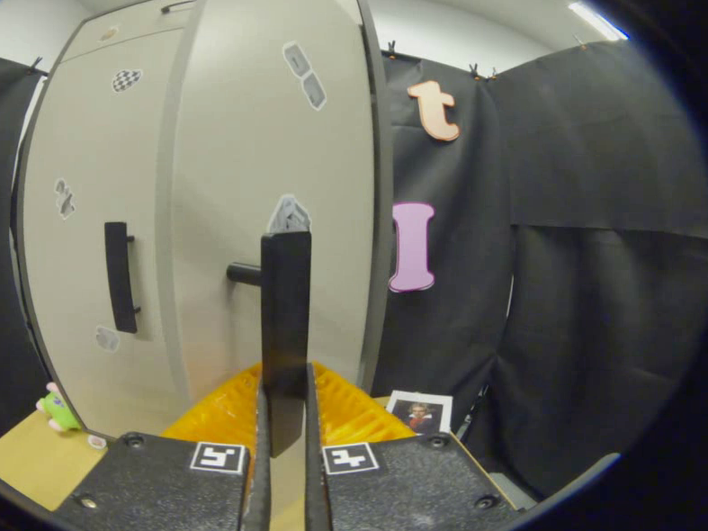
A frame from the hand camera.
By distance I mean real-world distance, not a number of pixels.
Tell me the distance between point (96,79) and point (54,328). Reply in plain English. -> 44.3 cm
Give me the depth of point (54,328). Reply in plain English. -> It's 24.5 cm away.
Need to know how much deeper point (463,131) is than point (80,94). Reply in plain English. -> Roughly 74.6 cm.
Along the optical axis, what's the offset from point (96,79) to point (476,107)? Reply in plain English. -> 74.5 cm more distance.
